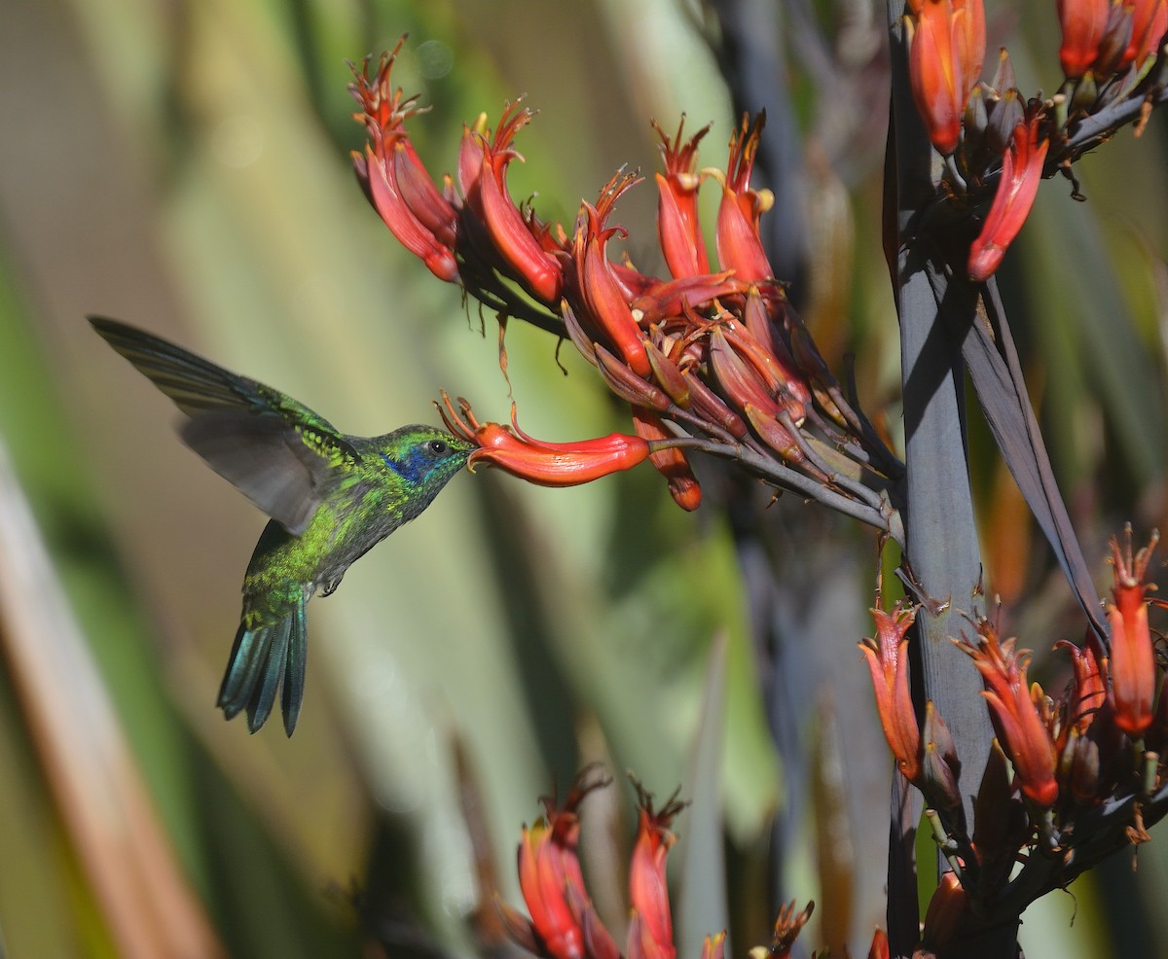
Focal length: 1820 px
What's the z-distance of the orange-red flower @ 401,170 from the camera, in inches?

Estimated at 16.2 inches.

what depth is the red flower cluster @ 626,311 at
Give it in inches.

Maybe 15.0 inches.

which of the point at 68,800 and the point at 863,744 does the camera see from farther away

The point at 863,744 sits farther back.

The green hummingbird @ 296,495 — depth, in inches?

Roughly 18.0 inches.

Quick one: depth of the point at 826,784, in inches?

Roughly 21.5 inches.

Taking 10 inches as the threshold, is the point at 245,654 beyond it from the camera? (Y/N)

Y

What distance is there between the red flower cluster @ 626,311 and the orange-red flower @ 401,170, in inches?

Best guess: 2.7 inches.

